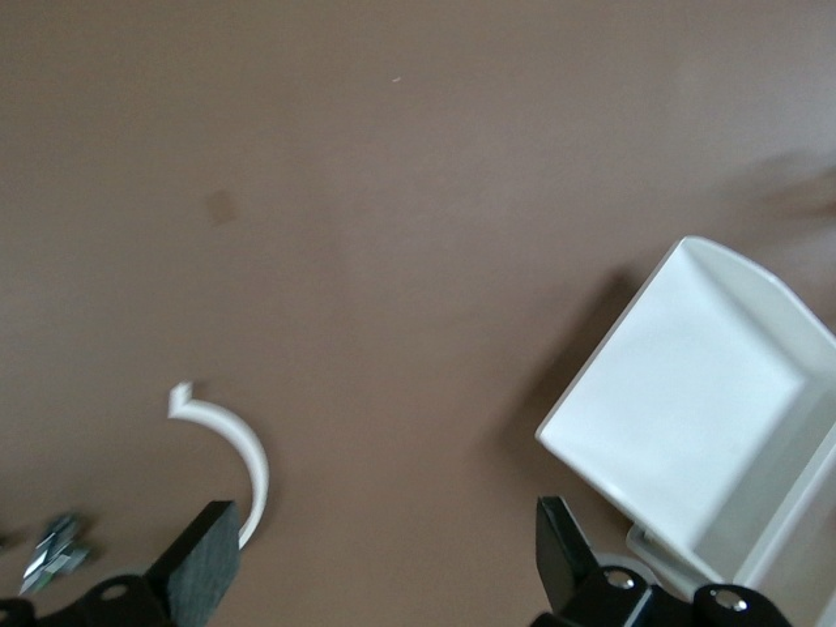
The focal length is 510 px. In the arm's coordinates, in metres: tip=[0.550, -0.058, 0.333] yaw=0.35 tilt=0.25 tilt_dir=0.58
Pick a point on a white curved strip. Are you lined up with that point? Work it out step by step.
White curved strip: at (190, 410)
Where the gripper would land: (326, 373)
Gap right in the picture ≈ -0.126 m
Gap up in the picture ≈ -0.027 m
Picture right, in the arm's axes = (cos(yaw), sin(yaw)) = (cos(0.35), sin(0.35)) = (0.939, 0.343)
Picture up, in the arm's axes = (-sin(yaw), cos(yaw)) = (-0.343, 0.939)
Move = gap right × picture right + gap up × picture up = -0.126 × (0.939, 0.343) + (-0.027) × (-0.343, 0.939) = (-0.109, -0.069) m
Target = tip + move = (0.550, -0.058) + (-0.109, -0.069) = (0.441, -0.127) m
Length of the move = √((-0.109)² + (-0.069)²) = 0.129 m
Lined up (within 0.02 m)? 0.129 ≥ 0.02, so no
